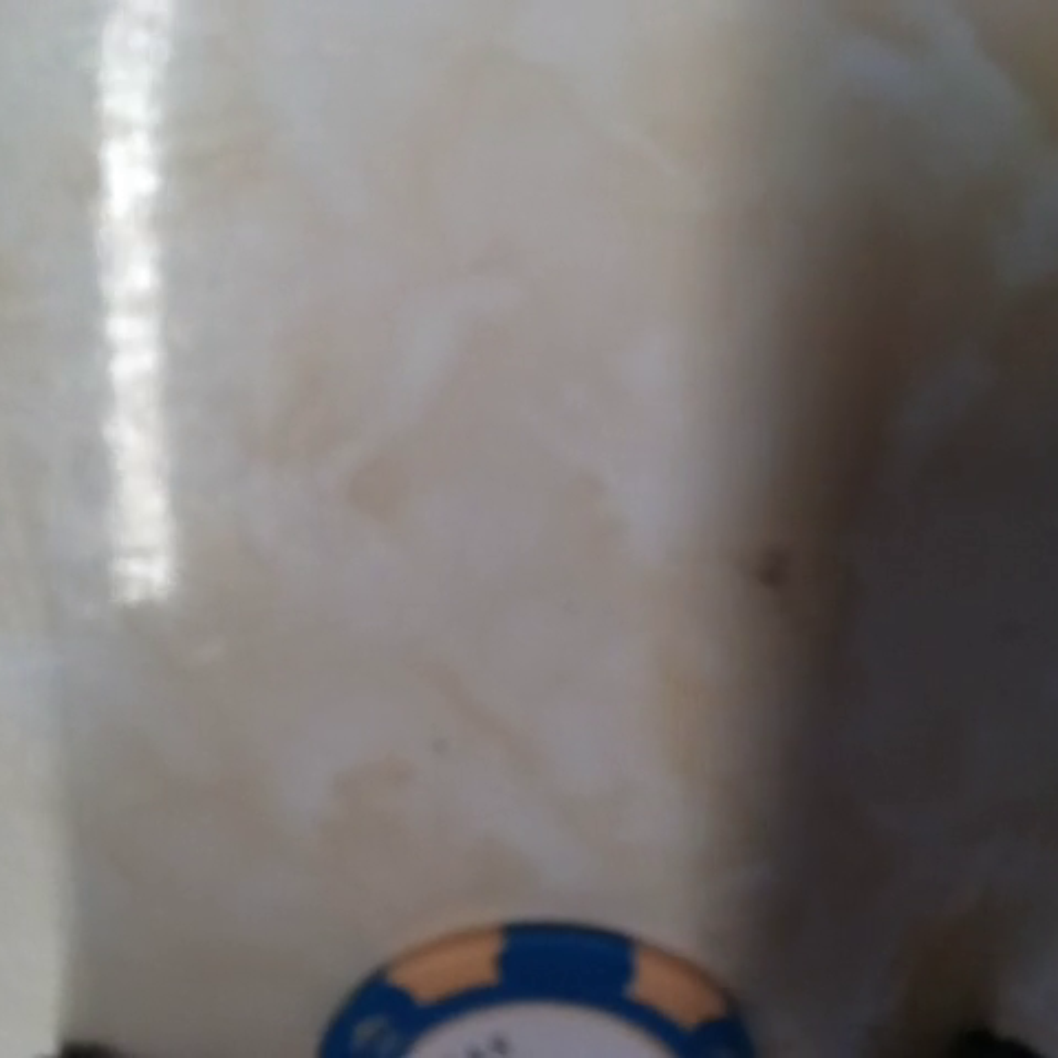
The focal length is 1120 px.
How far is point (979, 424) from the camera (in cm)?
7.8
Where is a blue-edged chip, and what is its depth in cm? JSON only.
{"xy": [536, 990], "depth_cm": 8.7}
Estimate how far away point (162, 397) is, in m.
0.078
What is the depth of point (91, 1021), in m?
0.093
